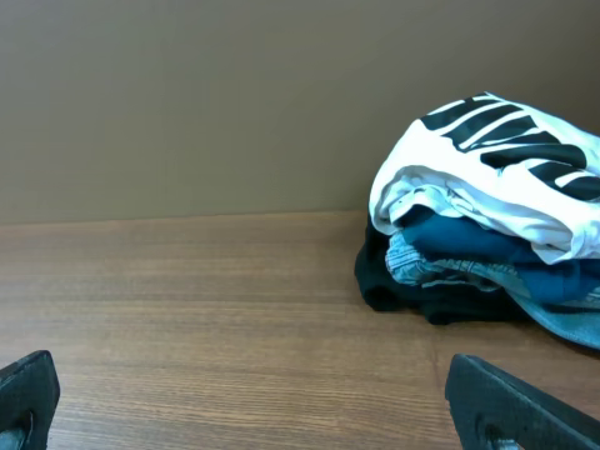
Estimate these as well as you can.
Q: Is the separation between the spot at column 121, row 390 and the camera under 26 cm? Format: JSON
A: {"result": false}
Q: I want to know how far the spot at column 75, row 130 is from the camera. I need it in cm. Format: JSON
A: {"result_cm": 58.7}
Q: Would the spot at column 329, row 115 be more than 33 cm from the camera in this shot? Format: JSON
A: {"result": true}
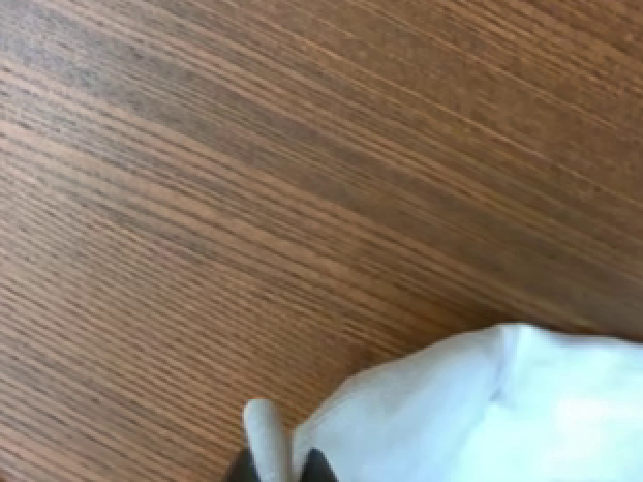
Q: Is the separation between the spot at column 292, row 185 and the camera under 10 cm? Format: JSON
A: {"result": false}
Q: I want to know how far the spot at column 112, row 69 is from the camera. I need it in cm. Format: JSON
A: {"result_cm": 16.9}
Q: Would the spot at column 470, row 371 be more than 40 cm from the camera in this shot? Format: JSON
A: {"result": false}
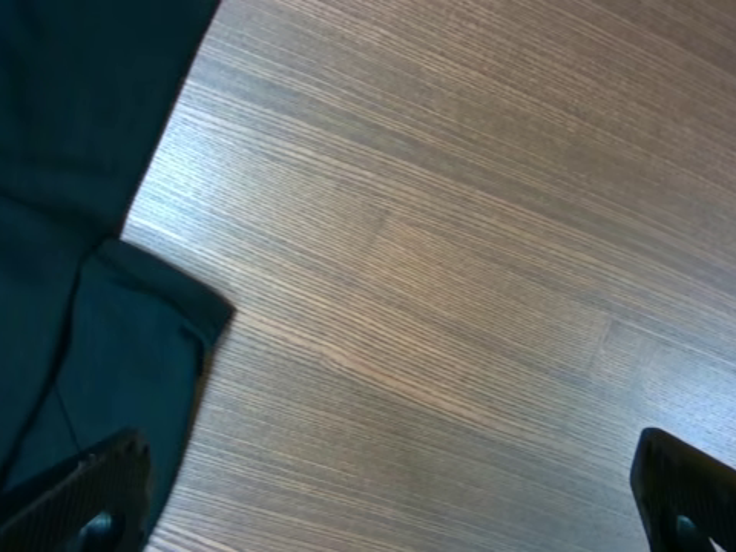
Q: Is the separation between the spot at column 450, row 489 and the camera under 13 cm? Format: JSON
A: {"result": false}
Q: I want to know how far the spot at column 690, row 195 is from the camera. I need it in cm. Format: JSON
A: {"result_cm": 31.7}
Q: Would the spot at column 77, row 339 be more than 60 cm from the camera in this shot? Format: JSON
A: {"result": false}
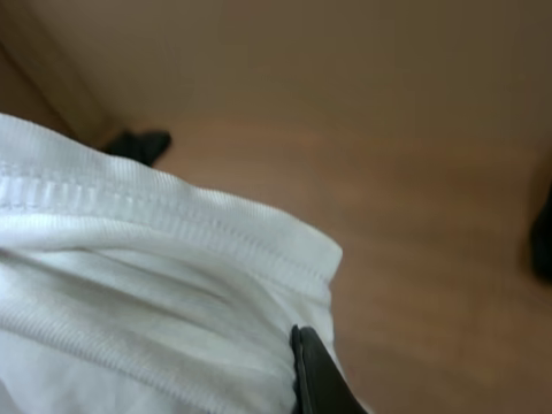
Q: Is the separation between the spot at column 354, row 268 and the camera under 40 cm? Format: JSON
A: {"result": false}
Q: I want to know how far the spot at column 416, row 46 is from the camera. I need it in cm. Format: JSON
A: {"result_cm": 51.8}
Q: Would the spot at column 454, row 83 be more than 20 cm from the camera in this shot? Format: JSON
A: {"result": true}
